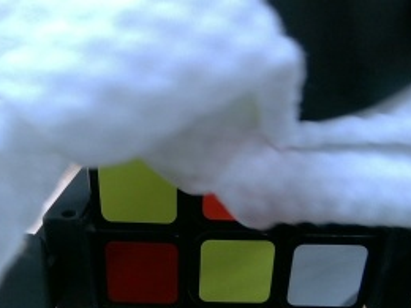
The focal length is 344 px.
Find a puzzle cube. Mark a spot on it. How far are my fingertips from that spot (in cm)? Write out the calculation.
Where the fingertips would meet: pixel (215, 196), depth ≈ 11.2 cm
Puzzle cube: pixel (209, 280), depth ≈ 7.8 cm
Ahead = object depth − fingertip depth = 7.8 − 11.2 = -3.4 cm
Right of the fingertips ≈ -0.5 cm
Down from the fingertips ≈ 1.7 cm
Distance = √(ahead² + right² + down²) = √((-3.4)² + (-0.5)² + 1.7²) = 3.8 cm
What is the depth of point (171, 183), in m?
0.072
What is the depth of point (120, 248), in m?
0.077
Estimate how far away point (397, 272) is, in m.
0.076
